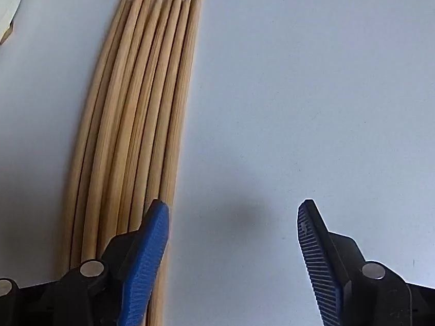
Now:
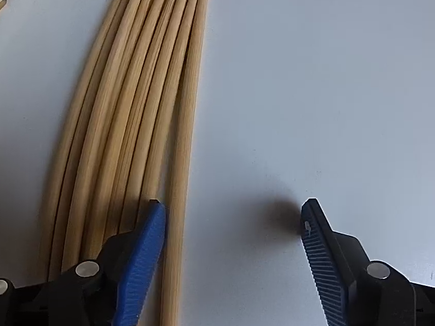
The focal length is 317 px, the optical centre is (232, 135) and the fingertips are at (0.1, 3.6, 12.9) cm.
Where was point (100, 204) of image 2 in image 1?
[112, 203]
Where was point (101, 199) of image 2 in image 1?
[113, 199]
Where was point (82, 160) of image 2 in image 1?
[94, 167]
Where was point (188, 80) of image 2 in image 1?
[182, 95]
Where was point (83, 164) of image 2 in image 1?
[95, 170]
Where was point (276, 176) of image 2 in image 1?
[270, 176]
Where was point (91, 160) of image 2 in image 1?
[102, 168]
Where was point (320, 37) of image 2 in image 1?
[304, 44]
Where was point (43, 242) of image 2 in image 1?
[64, 238]
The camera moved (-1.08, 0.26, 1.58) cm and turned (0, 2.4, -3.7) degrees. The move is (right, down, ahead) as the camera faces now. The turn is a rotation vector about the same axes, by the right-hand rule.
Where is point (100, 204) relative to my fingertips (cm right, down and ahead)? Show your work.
Same point in image 1: (112, 203)
Lens distortion: too large to triangulate
Depth ~ 12.4 cm
Right of the camera ~ -5.6 cm
Down from the camera ~ 2.9 cm
From the fingertips = (right, down, depth) - fingertips = (-5.6, 2.9, 12.4) - (0.1, 3.6, 12.9) = (-5.7, -0.7, -0.5) cm
Between the fingers? no
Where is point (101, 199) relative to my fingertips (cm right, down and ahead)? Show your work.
Same point in image 1: (113, 199)
Lens distortion: too large to triangulate
Depth ~ 12.5 cm
Right of the camera ~ -5.6 cm
Down from the camera ~ 2.7 cm
From the fingertips = (right, down, depth) - fingertips = (-5.6, 2.7, 12.5) - (0.1, 3.6, 12.9) = (-5.7, -0.9, -0.4) cm
Between the fingers? no
